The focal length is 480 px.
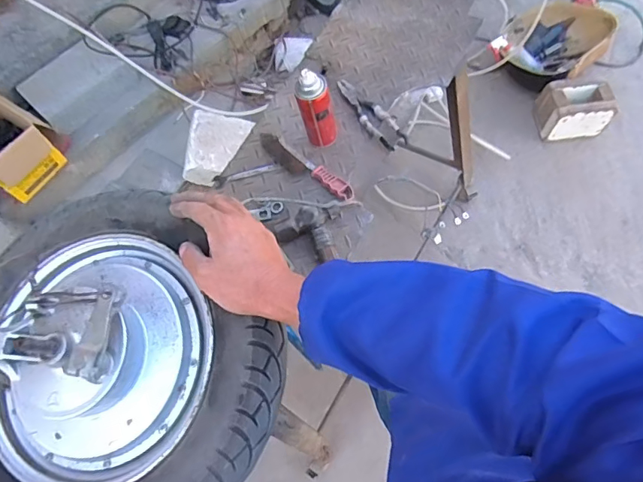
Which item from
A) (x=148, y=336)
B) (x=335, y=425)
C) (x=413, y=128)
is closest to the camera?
(x=148, y=336)

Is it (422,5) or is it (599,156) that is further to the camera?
(599,156)

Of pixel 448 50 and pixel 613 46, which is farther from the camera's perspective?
pixel 613 46

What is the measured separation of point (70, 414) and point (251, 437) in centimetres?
17.5

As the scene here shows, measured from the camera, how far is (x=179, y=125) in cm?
177.2

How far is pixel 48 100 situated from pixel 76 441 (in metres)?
1.418

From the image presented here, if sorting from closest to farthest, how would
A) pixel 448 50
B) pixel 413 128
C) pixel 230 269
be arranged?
pixel 230 269
pixel 448 50
pixel 413 128

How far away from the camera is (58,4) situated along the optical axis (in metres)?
1.771

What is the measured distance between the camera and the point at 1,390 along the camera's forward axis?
55.2 cm

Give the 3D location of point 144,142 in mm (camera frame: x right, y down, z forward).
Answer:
(-642, -358, 1752)

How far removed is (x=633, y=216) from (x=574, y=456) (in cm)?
179.9

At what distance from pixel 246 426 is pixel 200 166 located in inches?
47.24

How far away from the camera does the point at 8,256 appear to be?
583 mm

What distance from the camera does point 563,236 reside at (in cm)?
170.3

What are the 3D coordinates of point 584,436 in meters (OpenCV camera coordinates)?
(0.151, 0.112, 0.277)

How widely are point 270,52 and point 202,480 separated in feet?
6.316

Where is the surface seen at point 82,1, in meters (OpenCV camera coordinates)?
(-0.878, -0.878, 1.773)

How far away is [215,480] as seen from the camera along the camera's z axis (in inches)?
17.93

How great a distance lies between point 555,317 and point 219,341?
0.313 metres

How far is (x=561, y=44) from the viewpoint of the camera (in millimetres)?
1959

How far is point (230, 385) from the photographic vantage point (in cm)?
47.1

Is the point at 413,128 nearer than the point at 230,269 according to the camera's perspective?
No

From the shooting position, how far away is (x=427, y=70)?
1018 mm
